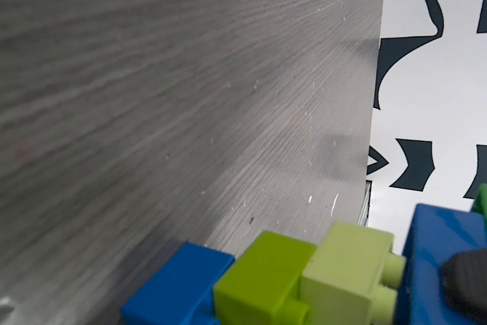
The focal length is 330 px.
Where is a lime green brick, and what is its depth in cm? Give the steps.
Location: (261, 310)
Endpoints: (214, 309), (309, 316)
Apparent size = √((309 - 214)² + (316 - 309)²) = 95 px
Real size ≈ 2.3 cm
Distance from the camera = focal length × real size / apparent size = 330 × 2.3 / 95 = 8.0 cm
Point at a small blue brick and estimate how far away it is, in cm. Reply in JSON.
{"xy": [171, 323], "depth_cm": 7.5}
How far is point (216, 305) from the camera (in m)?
0.09
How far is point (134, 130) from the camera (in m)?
0.08
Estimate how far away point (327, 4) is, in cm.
20.2
